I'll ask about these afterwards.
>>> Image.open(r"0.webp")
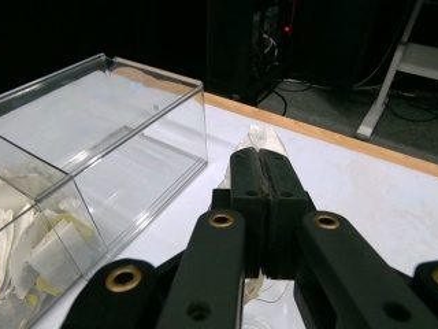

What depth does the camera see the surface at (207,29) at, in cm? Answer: 146.1
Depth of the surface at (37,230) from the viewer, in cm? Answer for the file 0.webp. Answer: 20.6
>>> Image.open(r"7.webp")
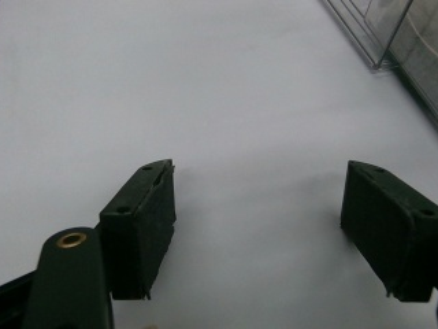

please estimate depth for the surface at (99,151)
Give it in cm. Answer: 12.9
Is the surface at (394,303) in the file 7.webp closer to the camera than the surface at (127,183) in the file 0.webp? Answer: yes
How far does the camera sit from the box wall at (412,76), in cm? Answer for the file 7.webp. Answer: 12.9
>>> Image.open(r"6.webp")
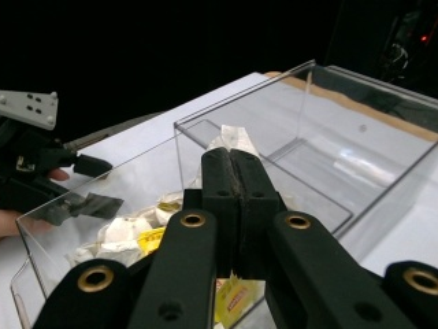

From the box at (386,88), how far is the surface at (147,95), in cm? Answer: 87.4
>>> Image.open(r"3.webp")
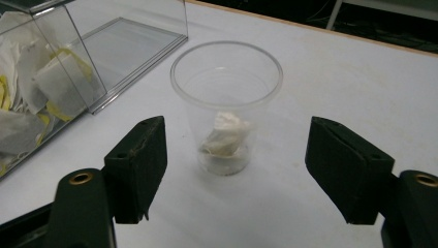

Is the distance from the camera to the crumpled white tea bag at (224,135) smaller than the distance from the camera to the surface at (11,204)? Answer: yes
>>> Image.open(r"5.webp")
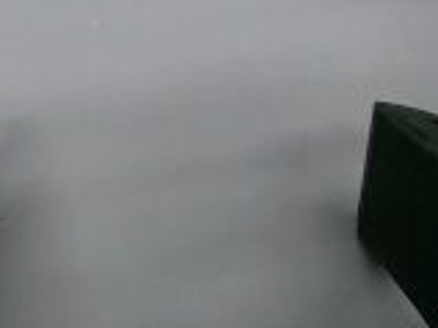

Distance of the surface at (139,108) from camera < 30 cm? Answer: yes
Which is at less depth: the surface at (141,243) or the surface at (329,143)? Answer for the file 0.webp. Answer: surface at (141,243)
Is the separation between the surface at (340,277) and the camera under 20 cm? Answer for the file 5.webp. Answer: yes
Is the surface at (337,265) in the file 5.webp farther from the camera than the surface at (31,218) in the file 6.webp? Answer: no
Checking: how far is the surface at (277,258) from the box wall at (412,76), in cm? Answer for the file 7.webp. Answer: 10.1
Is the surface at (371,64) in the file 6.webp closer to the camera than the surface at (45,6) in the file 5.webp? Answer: no
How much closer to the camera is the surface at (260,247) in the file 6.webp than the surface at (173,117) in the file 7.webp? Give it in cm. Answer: 5.4
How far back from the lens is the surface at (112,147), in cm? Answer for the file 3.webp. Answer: 21.9
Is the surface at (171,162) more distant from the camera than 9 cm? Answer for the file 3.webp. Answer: yes
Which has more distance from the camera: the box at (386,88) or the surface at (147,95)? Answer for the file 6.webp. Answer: surface at (147,95)
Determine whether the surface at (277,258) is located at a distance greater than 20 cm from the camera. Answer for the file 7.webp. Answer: no
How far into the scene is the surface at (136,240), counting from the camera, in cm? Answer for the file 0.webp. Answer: 29.9
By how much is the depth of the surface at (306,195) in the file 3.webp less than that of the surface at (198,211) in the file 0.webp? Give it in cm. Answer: 13.7
